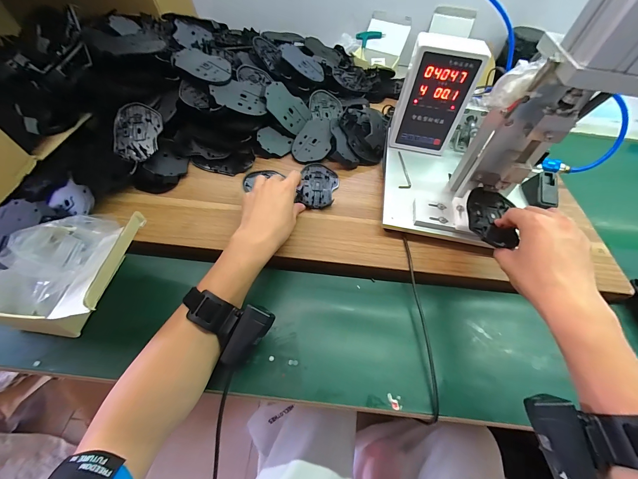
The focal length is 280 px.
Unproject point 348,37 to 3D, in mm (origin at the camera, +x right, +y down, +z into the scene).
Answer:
(89, -620, 853)

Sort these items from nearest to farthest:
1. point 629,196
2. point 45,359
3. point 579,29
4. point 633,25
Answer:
1. point 633,25
2. point 579,29
3. point 45,359
4. point 629,196

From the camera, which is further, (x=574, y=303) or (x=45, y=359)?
(x=45, y=359)

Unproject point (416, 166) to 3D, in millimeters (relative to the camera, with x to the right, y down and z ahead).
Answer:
(186, -139, 528)

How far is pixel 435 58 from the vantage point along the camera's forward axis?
1.415 ft

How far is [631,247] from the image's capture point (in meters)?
1.039

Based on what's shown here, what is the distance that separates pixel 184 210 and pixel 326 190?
0.240 meters

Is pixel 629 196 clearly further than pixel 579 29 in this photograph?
Yes

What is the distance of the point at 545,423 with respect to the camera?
24.4cm

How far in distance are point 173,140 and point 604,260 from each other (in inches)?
30.13

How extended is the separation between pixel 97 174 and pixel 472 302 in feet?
2.028

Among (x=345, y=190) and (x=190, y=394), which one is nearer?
(x=190, y=394)

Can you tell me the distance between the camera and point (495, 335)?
0.395m

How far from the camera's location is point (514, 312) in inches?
16.22

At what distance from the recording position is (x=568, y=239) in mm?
294

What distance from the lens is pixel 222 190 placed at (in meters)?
0.484

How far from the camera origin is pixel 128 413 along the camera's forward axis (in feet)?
0.897

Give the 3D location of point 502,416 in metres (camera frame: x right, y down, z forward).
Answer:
(0.234, 0.226, 0.355)

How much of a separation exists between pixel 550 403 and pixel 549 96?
1.045 feet

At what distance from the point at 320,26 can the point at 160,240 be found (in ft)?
2.752

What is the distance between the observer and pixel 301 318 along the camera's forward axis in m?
0.394

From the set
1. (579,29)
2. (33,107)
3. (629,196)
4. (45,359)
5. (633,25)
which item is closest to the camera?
(633,25)

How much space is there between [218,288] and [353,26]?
2.988ft
